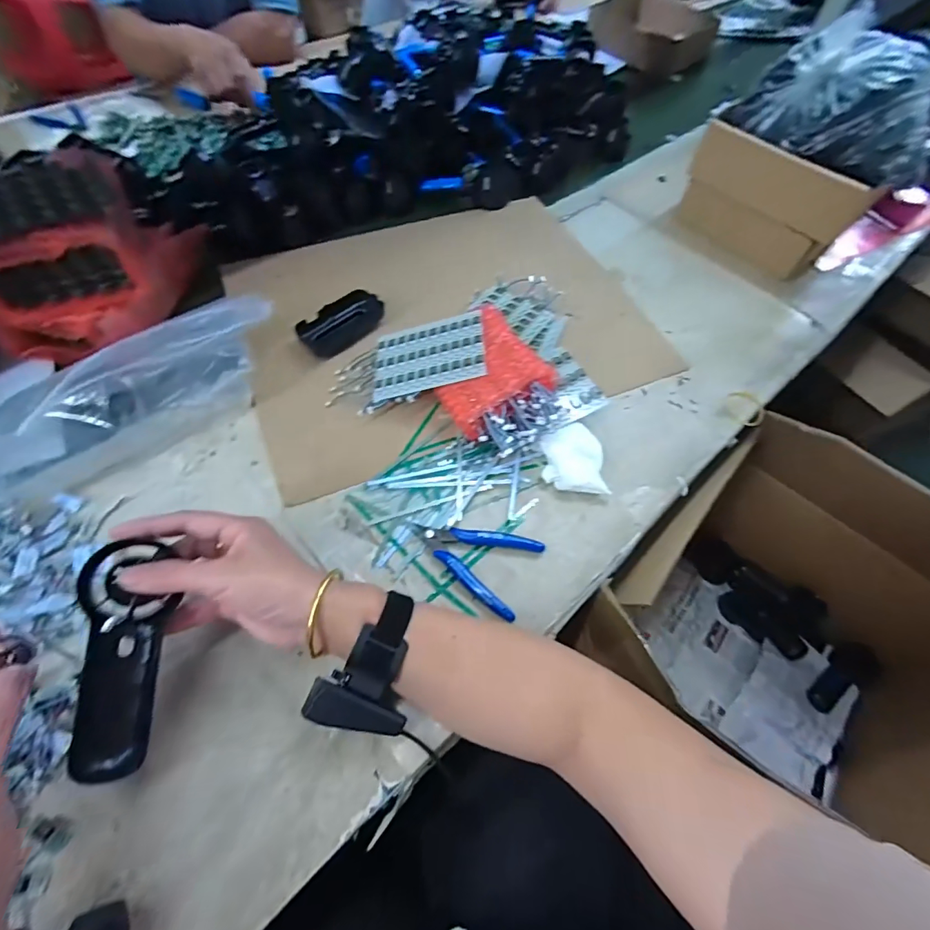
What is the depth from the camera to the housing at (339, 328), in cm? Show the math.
Opposite edges: (305, 347), (380, 299)
Real size across the view ≈ 11.0 cm
Size in the image = √((380 - 305)² + (347 - 299)²) = 89 px
Focal length ≈ 460 px
Depth = focal length · real size / size in the image = 460 · 11.0 / 89 = 56.9 cm
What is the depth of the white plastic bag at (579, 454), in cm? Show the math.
Opposite edges: (575, 422), (575, 493)
Real size across the view ≈ 7.4 cm
Size in the image = 493 - 422 = 71 px
Depth = focal length · real size / size in the image = 460 · 7.4 / 71 = 47.9 cm
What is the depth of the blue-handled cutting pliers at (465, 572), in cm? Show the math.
Opposite edges: (414, 525), (515, 620)
Real size across the view ≈ 12.7 cm
Size in the image = √((515 - 414)² + (620 - 525)²) = 139 px
Depth = focal length · real size / size in the image = 460 · 12.7 / 139 = 42.0 cm
